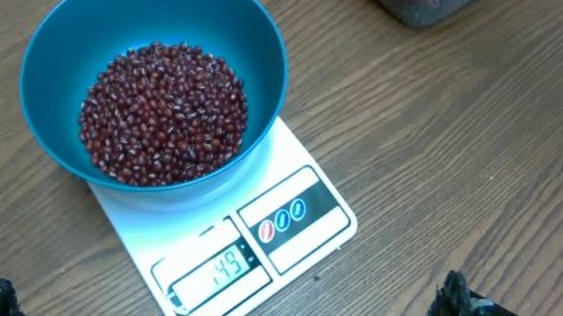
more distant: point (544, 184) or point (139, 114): point (544, 184)
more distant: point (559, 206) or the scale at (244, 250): point (559, 206)
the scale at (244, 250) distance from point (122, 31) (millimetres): 189
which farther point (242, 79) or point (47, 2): point (47, 2)
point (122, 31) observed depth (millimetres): 320
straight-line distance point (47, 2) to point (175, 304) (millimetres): 319
